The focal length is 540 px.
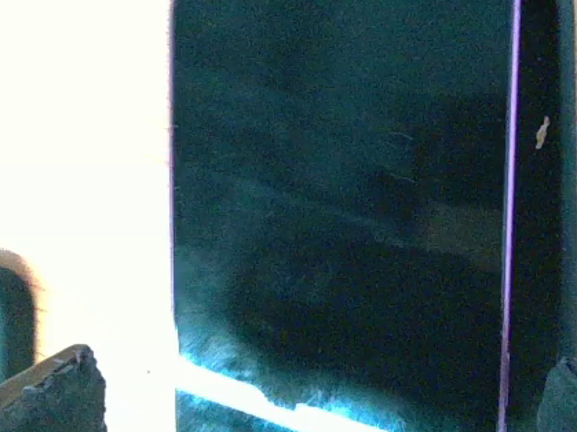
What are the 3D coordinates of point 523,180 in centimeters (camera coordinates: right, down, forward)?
(4.1, -0.6, 9.1)

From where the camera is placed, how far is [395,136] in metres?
0.097

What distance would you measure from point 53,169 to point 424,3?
12.6 centimetres

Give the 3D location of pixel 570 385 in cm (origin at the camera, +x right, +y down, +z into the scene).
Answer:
(4.5, 2.7, 8.5)

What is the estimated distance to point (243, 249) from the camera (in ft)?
0.370

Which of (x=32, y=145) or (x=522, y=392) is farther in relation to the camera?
(x=32, y=145)

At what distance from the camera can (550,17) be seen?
0.091 meters

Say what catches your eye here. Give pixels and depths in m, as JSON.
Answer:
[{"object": "phone case", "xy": [546, 138], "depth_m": 0.091}]

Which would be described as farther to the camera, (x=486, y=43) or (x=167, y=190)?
(x=167, y=190)

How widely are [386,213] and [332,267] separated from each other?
15 mm

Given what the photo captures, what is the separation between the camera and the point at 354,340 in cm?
10.5

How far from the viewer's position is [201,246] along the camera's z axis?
11.6 cm

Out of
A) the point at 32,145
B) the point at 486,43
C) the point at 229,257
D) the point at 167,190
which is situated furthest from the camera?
the point at 32,145

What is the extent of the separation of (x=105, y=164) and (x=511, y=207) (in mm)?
116

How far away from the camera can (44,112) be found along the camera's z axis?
16.8 cm

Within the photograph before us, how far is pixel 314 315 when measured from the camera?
0.108m

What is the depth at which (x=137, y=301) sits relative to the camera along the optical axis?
160 millimetres
